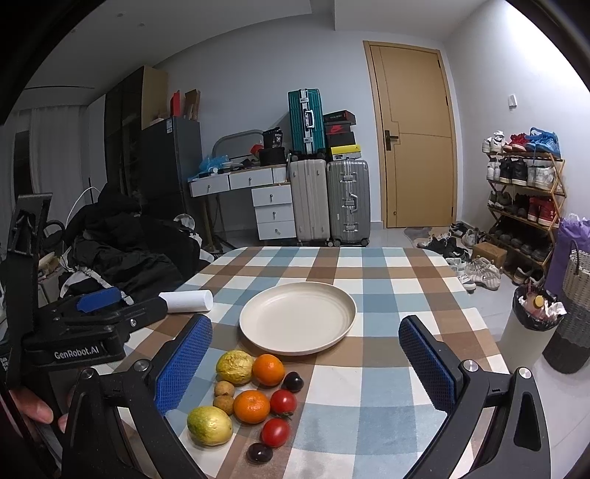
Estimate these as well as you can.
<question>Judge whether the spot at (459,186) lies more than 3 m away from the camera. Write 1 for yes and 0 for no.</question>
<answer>0</answer>
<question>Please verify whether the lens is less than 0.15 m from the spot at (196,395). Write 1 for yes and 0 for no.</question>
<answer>0</answer>
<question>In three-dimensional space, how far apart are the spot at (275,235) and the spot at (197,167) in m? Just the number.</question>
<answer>1.18</answer>
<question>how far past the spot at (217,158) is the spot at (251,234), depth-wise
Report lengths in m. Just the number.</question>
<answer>0.37</answer>
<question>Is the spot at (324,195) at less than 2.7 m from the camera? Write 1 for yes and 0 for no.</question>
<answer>1</answer>
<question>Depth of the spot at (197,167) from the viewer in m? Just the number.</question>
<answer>2.11</answer>
